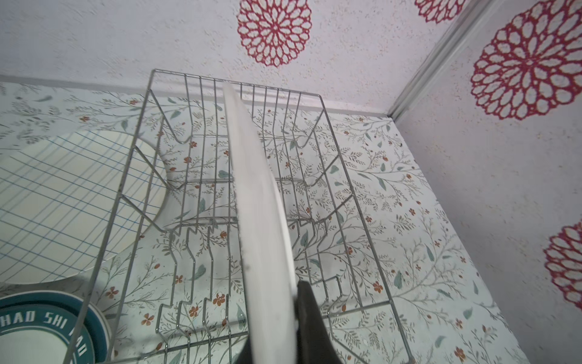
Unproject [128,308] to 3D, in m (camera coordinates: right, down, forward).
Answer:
(-0.221, 0.168, 0.279)

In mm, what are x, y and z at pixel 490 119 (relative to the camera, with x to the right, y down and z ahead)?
(472, -127, 475)

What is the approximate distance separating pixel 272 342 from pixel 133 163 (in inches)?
17.28

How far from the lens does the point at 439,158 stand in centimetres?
58.8

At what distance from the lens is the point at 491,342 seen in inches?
14.66

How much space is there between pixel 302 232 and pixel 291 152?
7.40 inches

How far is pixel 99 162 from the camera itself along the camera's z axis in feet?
1.214

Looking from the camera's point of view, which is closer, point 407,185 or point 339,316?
point 339,316

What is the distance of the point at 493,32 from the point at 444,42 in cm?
9.5

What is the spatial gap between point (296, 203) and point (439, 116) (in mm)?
501

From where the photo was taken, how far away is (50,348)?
0.234 metres

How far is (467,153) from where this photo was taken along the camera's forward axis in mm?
519

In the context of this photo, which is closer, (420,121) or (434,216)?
(434,216)

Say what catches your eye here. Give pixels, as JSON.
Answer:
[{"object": "held plate", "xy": [261, 214]}]

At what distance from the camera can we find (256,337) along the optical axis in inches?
2.41

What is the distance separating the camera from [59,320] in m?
0.240

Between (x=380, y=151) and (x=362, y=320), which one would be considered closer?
(x=362, y=320)

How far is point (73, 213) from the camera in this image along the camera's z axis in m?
0.319
